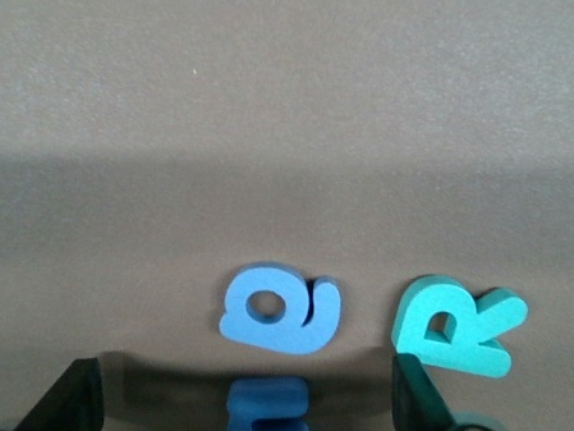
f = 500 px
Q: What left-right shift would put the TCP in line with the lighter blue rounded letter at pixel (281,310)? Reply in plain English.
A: I need to move sideways to line up with the lighter blue rounded letter at pixel (281,310), and the move is 0.011 metres to the right.
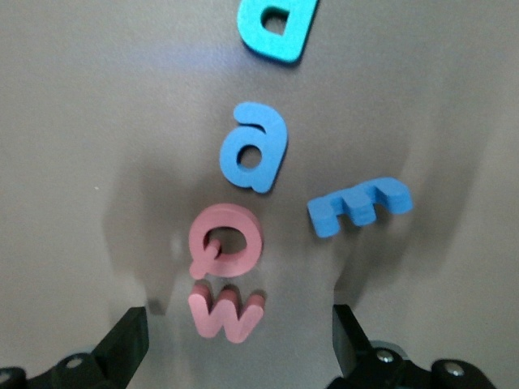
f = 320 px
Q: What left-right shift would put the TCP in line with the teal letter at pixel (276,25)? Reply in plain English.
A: I need to move sideways to line up with the teal letter at pixel (276,25), and the move is 0.016 metres to the right.
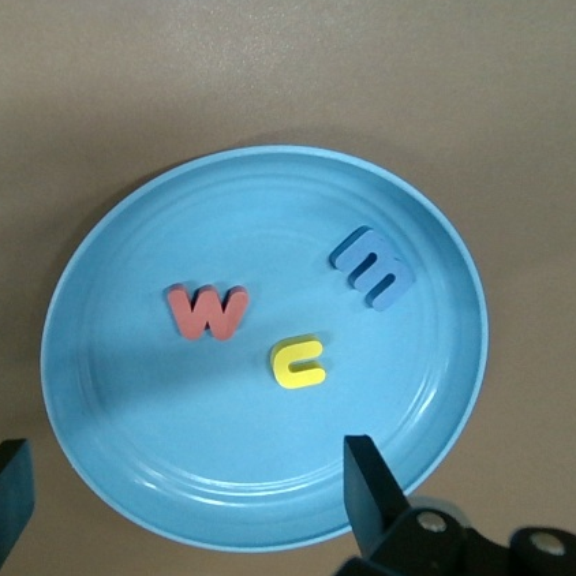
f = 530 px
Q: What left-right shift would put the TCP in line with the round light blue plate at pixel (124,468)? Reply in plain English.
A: I need to move sideways to line up with the round light blue plate at pixel (124,468), and the move is 0.035 metres to the left.
